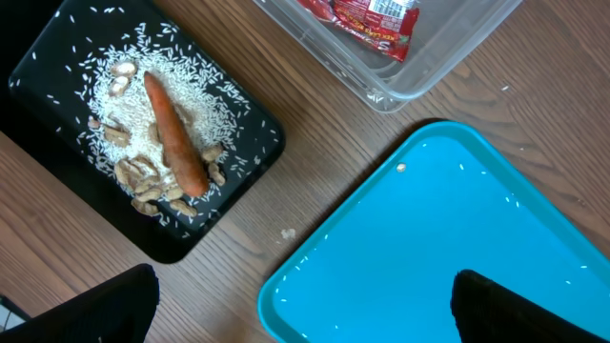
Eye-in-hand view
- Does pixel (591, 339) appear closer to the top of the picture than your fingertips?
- No.
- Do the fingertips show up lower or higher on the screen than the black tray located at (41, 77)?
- In the photo, the fingertips appear lower than the black tray located at (41, 77).
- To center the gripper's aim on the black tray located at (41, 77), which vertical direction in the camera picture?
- Going by the hand-eye camera, the hand must shift toward the black tray up.
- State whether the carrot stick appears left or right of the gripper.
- The carrot stick is positioned to the gripper's left.
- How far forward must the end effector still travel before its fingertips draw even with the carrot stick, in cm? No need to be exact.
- In the pointing direction, the distance still to close between the jaws and the carrot stick is 20 cm.
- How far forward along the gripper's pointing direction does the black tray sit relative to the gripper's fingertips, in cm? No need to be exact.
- The along-axis distance from the fingertips to the black tray works out to 26 cm.
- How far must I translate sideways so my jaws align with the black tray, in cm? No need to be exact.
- The left/right displacement of the black tray relative to the tool tip is 27 cm to the left.
